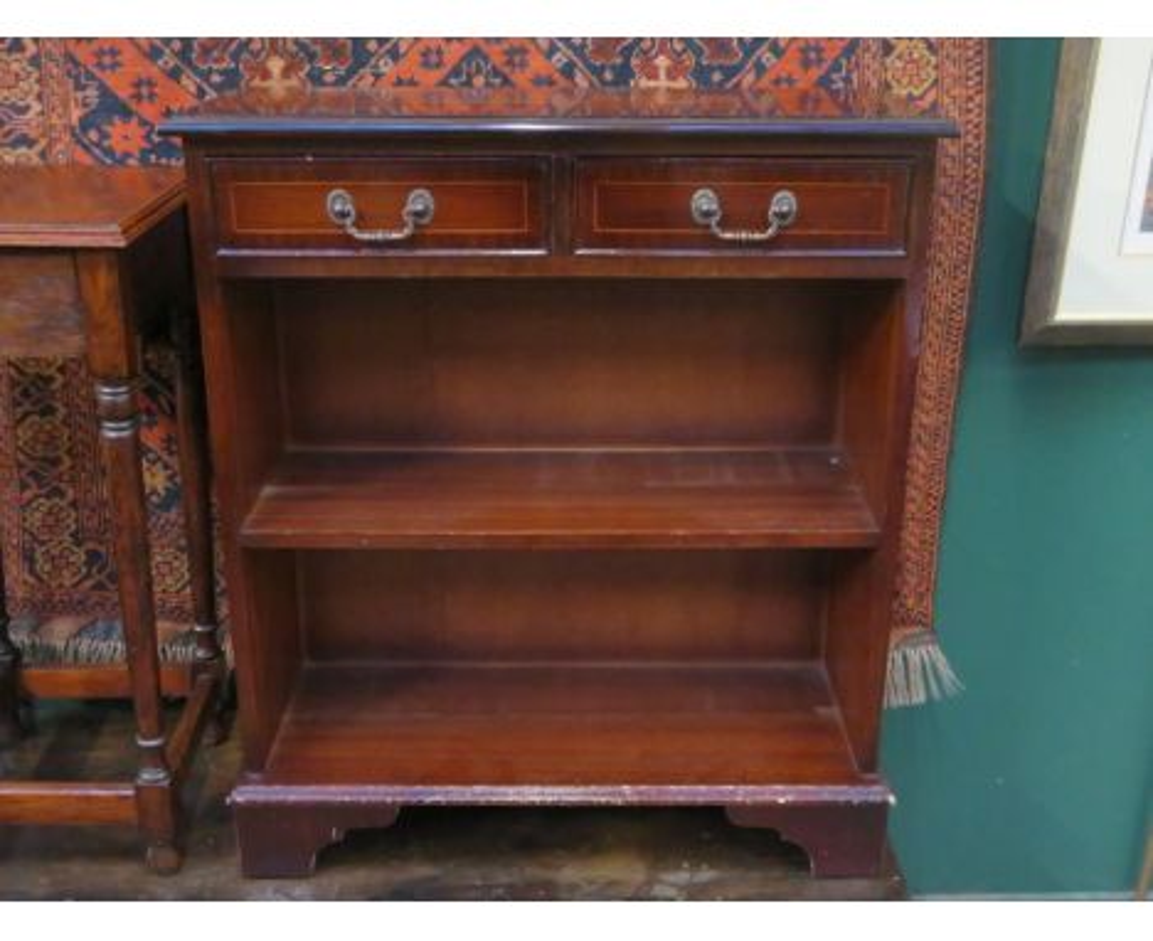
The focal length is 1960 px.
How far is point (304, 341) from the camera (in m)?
2.31
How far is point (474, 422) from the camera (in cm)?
234.3
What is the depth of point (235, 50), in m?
2.29
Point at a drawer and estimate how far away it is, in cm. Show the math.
Pixel: (742, 205)
Endpoints: (577, 205), (907, 205)
Span in the image = 907 − 577 = 330 px
True span ≈ 33.3 cm
Depth = focal length × true span / span in the image = 1960 × 33.3 / 330 = 197.8 cm
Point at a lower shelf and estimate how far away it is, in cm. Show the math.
Pixel: (562, 732)
Endpoints: (282, 732), (843, 737)
Span in the image = √((843 − 282)² + (737 − 732)²) = 561 px
True span ≈ 65.5 cm
Depth = focal length × true span / span in the image = 1960 × 65.5 / 561 = 228.8 cm
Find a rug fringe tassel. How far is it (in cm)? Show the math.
Pixel: (917, 671)
Endpoints: (915, 705), (925, 631)
Span in the image = √((925 − 915)² + (705 − 631)²) = 75 px
True span ≈ 9.7 cm
Depth = focal length × true span / span in the image = 1960 × 9.7 / 75 = 253.5 cm
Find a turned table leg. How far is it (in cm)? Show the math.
Pixel: (131, 538)
Endpoints: (102, 252), (166, 868)
Span in the image = √((166 − 102)² + (868 − 252)²) = 619 px
True span ≈ 63.8 cm
Depth = focal length × true span / span in the image = 1960 × 63.8 / 619 = 202.0 cm
